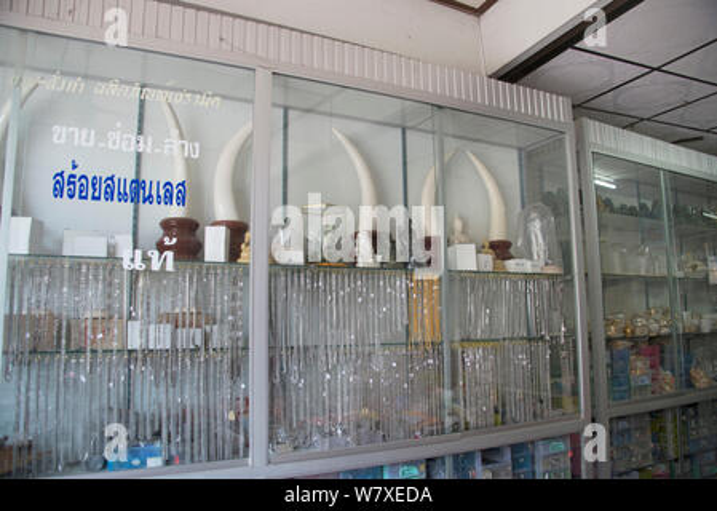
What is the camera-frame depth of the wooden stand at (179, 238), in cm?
173.3
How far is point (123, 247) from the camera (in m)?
1.66
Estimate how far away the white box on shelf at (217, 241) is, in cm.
176.8
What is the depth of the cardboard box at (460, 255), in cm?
227.5
